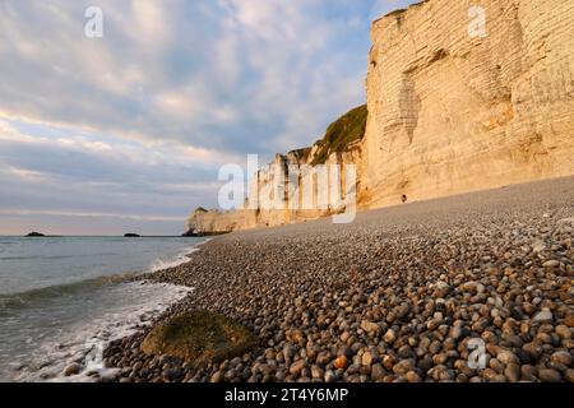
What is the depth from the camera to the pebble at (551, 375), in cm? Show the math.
Opposite edges: (538, 375), (561, 375)
Actual size parallel to the image plane ≈ 16.4 cm
Size in the image = 561 − 538 = 23 px
Focal length ≈ 300 px
Distance = focal length × actual size / size in the image = 300 × 16.4 / 23 = 213.9 cm
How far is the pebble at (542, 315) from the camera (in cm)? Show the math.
Opposite edges: (532, 318), (553, 316)
Actual size parallel to the image plane ≈ 19.0 cm
Size in the image = √((553 − 532)² + (318 − 316)²) = 21 px
Distance = focal length × actual size / size in the image = 300 × 19.0 / 21 = 271.4 cm
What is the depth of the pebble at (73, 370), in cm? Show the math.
Opposite edges: (63, 371), (81, 367)
Actual size parallel to the image plane ≈ 22.5 cm
Size in the image = √((81 − 63)² + (371 − 367)²) = 18 px
Distance = focal length × actual size / size in the image = 300 × 22.5 / 18 = 375.0 cm
